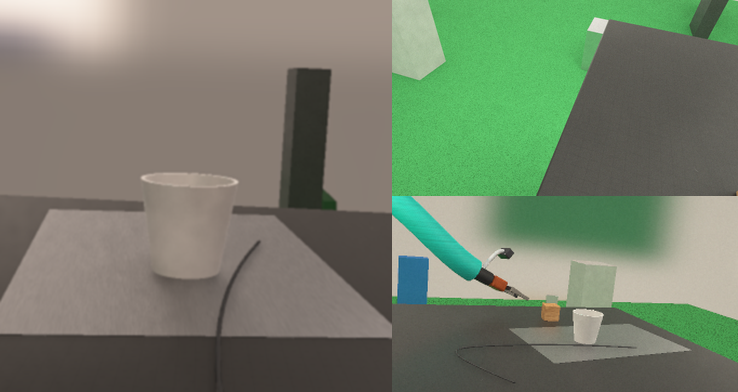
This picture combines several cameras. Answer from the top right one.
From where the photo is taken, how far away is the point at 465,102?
142.7 cm

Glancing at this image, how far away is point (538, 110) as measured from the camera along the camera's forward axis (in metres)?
1.435

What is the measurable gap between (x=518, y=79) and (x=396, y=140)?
80.2 cm

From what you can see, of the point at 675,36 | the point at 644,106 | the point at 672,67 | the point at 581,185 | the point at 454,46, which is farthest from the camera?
the point at 454,46

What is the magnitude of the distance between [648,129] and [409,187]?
44.97 inches

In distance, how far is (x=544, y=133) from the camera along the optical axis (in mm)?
1299

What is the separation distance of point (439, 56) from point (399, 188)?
38.79 inches

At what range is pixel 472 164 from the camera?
1.113m

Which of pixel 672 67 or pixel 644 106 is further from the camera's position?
pixel 672 67

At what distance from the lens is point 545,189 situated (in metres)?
0.182

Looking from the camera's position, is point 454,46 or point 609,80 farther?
point 454,46

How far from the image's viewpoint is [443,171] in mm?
1073

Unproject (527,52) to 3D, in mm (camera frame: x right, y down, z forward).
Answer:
(-316, -385, 1944)

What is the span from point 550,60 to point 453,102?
814 millimetres

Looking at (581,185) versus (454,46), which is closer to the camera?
(581,185)

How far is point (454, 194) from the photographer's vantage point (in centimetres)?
99.8

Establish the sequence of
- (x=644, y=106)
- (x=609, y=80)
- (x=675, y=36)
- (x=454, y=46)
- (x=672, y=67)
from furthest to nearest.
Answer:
(x=454, y=46) → (x=675, y=36) → (x=672, y=67) → (x=609, y=80) → (x=644, y=106)

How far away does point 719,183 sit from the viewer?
7.92 inches

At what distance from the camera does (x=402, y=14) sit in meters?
1.300

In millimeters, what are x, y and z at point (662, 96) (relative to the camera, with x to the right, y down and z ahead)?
(123, -2, 287)

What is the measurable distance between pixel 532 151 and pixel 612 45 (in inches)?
36.85

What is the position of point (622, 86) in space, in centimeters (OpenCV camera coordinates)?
(7.5, -1.4, 29.5)

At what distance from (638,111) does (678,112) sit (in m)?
0.050
